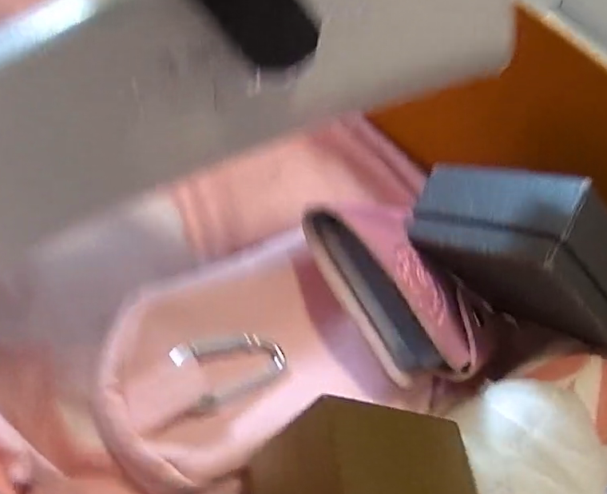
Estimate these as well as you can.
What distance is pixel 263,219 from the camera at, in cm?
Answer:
27.1
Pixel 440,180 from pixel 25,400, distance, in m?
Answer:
0.178
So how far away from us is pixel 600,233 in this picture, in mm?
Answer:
186
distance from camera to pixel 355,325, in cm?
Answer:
21.4
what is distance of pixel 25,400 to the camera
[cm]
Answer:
19.6
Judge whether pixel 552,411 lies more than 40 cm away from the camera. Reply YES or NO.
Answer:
NO
